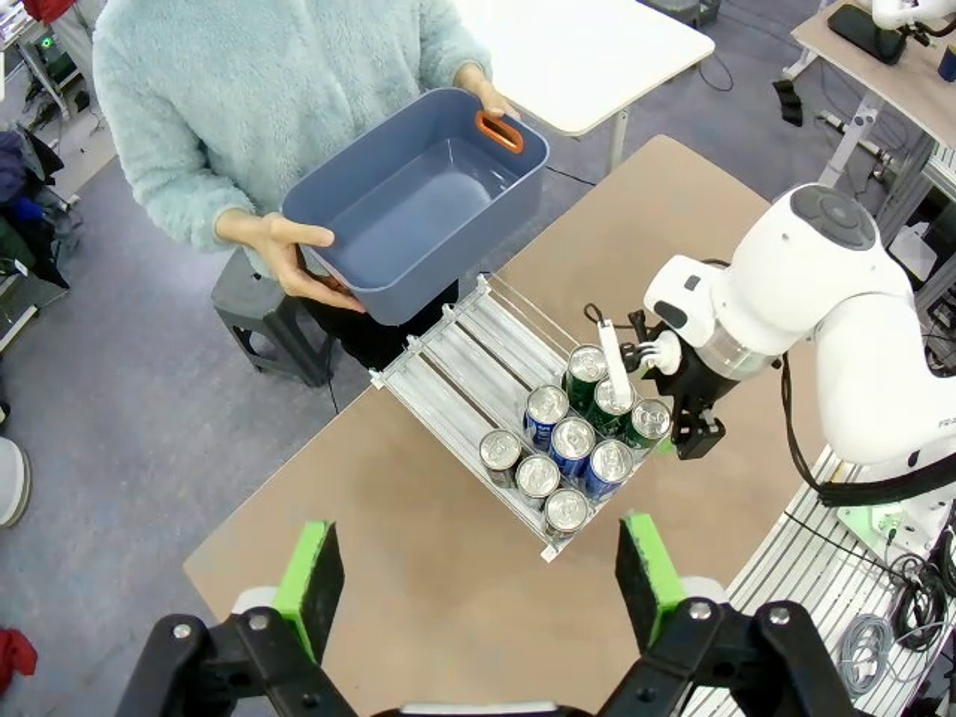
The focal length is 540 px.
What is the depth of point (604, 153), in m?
2.175
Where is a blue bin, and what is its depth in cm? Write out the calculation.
Pixel: (411, 209)
Opposite edges: (329, 270), (516, 121)
Size in pixels = √((516 - 329)² + (270 - 121)²) = 239 px
True size ≈ 29.7 cm
Distance from the camera = focal length · true size / size in pixels = 540 · 29.7 / 239 = 67.1 cm
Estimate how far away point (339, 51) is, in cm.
57.9
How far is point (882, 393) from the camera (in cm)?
29.9
